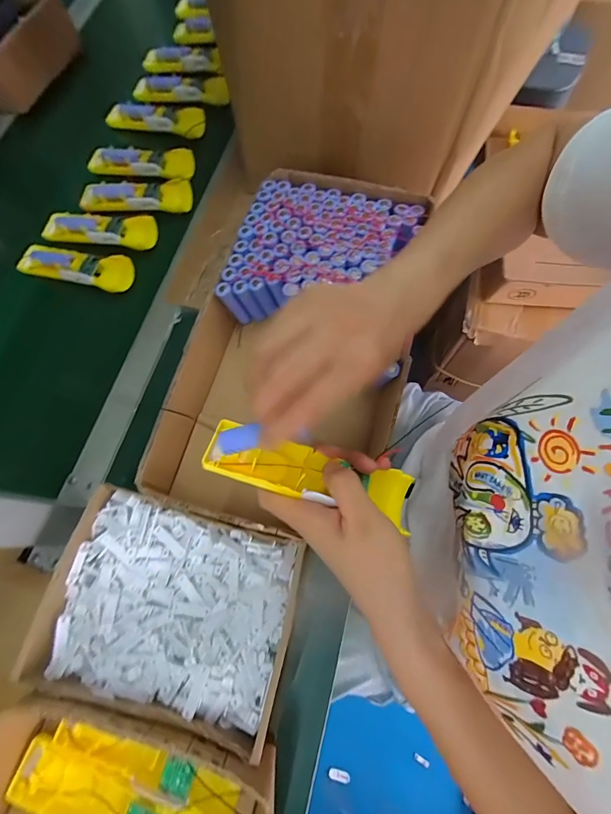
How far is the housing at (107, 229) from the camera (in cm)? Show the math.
Opposite edges: (42, 230), (159, 234)
Real span ≈ 16.6 cm
Span in pixels = √((159 − 42)² + (234 − 230)²) = 117 px
Focal length ≈ 360 px
Depth = focal length × real span / span in pixels = 360 × 16.6 / 117 = 51.1 cm
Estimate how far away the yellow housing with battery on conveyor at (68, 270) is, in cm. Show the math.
Opposite edges: (17, 262), (134, 276)
Real span ≈ 16.1 cm
Span in pixels = √((134 − 17)² + (276 − 262)²) = 118 px
Depth = focal length × real span / span in pixels = 360 × 16.1 / 118 = 49.1 cm
